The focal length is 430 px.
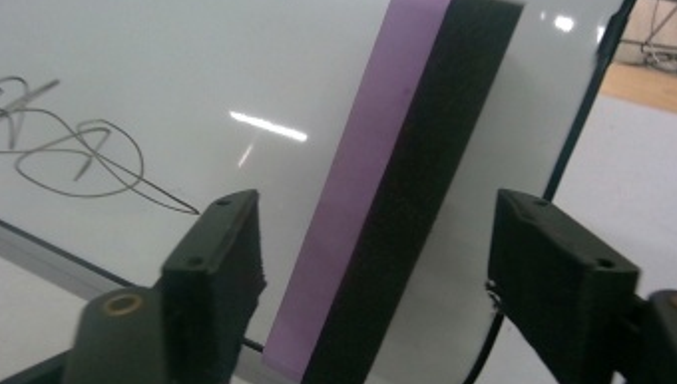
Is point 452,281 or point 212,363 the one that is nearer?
point 212,363

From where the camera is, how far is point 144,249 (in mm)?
182

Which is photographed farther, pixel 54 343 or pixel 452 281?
pixel 54 343

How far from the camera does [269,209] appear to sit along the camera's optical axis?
0.163 m

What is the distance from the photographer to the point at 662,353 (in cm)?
6.2

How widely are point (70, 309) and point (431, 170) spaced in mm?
188

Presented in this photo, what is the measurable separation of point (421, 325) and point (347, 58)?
0.097m

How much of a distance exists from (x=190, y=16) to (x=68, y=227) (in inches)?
4.28

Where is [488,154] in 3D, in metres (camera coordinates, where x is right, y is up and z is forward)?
(0.049, 0.012, 0.140)

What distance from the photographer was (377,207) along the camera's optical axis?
4.73 inches

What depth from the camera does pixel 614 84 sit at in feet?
1.256

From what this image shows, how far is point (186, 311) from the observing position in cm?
7.2

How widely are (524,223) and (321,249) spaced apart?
58mm

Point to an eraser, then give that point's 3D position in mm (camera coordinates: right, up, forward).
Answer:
(395, 176), at (15, 4, 118)

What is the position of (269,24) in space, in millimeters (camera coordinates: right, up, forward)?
(-25, 60, 155)

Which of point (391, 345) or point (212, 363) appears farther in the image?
point (391, 345)

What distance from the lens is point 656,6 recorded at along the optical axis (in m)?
1.562

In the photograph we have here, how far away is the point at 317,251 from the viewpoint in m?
0.126
